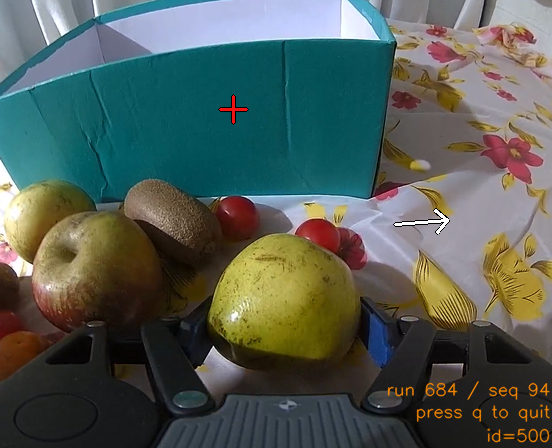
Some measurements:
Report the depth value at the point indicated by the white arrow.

about 19.9 cm

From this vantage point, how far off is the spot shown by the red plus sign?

about 16.2 cm

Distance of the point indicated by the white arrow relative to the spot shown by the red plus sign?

about 15.2 cm

